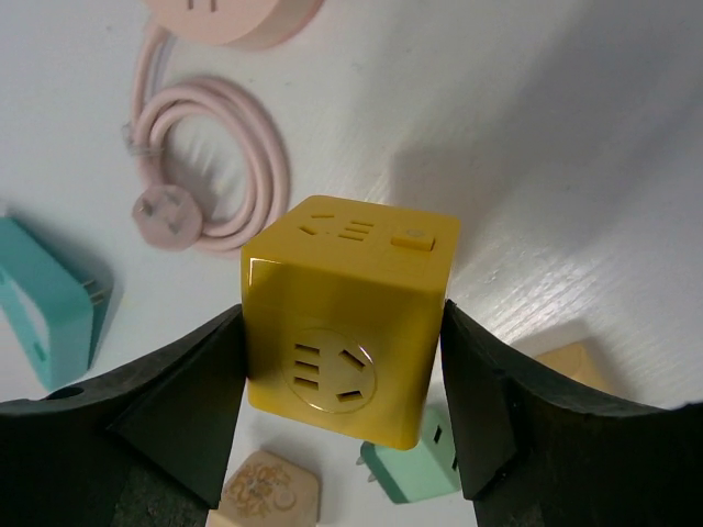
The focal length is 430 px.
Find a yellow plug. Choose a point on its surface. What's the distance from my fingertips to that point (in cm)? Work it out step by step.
Where the fingertips would meet: at (344, 315), depth ≈ 14.9 cm
Yellow plug: at (345, 279), depth ≈ 11.1 cm
Forward = object depth - fingertip depth = 11.1 - 14.9 = -3.8 cm
Right of the fingertips ≈ 0.2 cm
Down from the fingertips ≈ -1.4 cm
Distance = √(forward² + right² + down²) = √((-3.8)² + 0.2² + (-1.4)²) = 4.1 cm
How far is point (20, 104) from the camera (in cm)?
30.3
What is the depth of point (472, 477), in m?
0.102
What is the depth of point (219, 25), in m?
0.182
